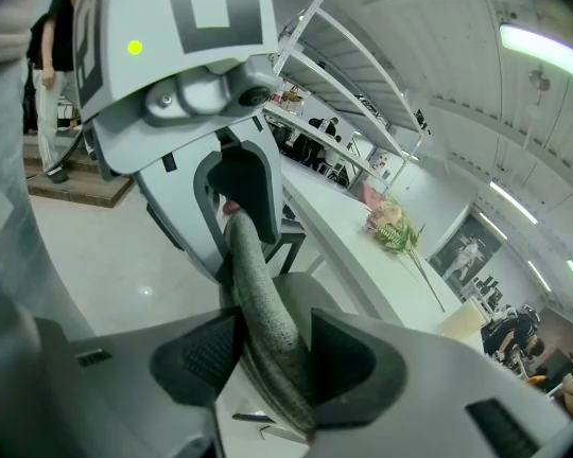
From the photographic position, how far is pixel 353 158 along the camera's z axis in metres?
1.54

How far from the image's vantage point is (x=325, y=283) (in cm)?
141.4

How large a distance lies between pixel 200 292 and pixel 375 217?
928 millimetres

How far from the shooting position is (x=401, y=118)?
1.60 meters

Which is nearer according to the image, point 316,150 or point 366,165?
point 366,165

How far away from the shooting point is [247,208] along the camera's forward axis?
153mm

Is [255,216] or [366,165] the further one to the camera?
[366,165]

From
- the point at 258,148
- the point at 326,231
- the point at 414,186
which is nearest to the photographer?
the point at 258,148

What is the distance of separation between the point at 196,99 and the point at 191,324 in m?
0.11

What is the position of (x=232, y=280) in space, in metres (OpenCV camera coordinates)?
(-0.039, 0.038, 0.109)

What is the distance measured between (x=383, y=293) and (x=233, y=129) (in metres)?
0.26

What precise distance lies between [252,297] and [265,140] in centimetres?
12.3

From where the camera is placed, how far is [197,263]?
0.295ft

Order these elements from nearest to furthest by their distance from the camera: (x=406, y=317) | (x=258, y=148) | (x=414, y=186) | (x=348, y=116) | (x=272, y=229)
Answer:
(x=258, y=148) < (x=272, y=229) < (x=406, y=317) < (x=348, y=116) < (x=414, y=186)

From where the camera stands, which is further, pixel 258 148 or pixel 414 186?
pixel 414 186

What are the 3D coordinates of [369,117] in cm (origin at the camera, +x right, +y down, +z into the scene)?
(79.3, -104.3, 124.5)

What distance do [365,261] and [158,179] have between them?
0.29 meters

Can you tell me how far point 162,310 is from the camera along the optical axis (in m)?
0.63

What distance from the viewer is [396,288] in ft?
0.77

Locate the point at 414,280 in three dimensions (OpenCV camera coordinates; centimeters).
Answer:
(29.3, 11.6, 30.6)

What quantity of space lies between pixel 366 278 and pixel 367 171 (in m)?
1.97

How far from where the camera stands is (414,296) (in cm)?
24.5

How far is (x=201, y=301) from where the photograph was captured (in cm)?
77.5
